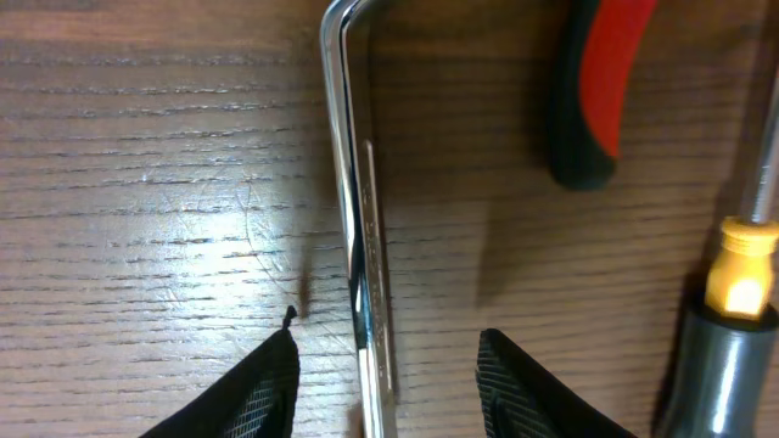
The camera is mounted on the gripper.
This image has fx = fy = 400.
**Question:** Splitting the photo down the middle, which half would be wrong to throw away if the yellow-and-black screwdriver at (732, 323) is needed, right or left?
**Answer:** Right

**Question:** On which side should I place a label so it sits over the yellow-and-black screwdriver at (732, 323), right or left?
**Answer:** Right

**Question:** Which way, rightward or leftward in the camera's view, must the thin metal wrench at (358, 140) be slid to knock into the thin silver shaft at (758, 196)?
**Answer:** Rightward

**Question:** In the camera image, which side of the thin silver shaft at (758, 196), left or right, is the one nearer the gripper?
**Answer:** Left

